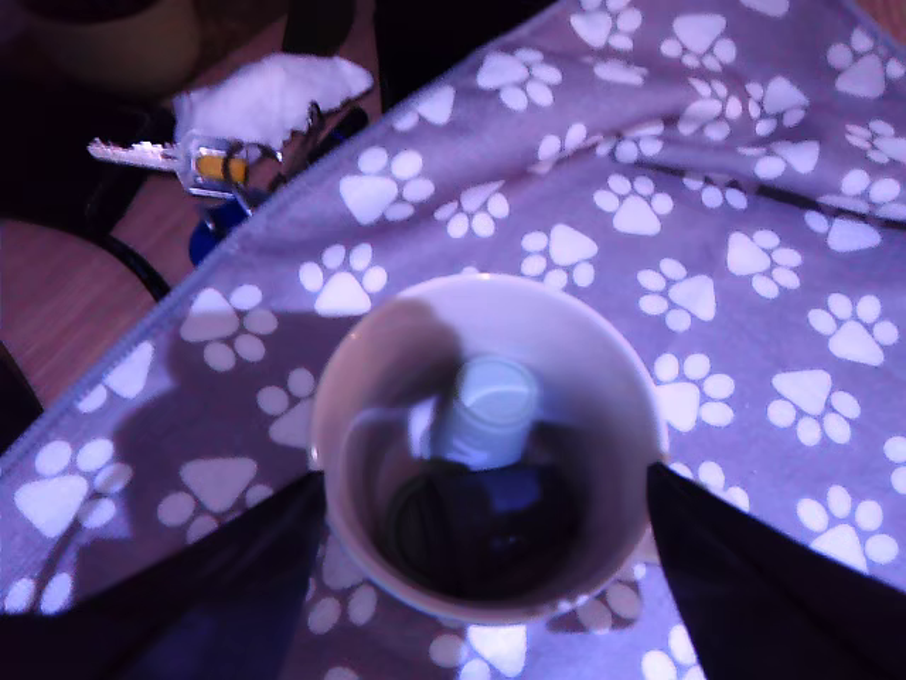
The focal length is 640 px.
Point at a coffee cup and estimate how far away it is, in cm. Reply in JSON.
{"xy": [489, 445], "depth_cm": 18.5}
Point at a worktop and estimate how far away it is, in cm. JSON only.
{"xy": [736, 213], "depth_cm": 27.4}
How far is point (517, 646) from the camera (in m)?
0.196
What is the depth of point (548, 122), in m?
0.242
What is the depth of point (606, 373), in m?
0.161
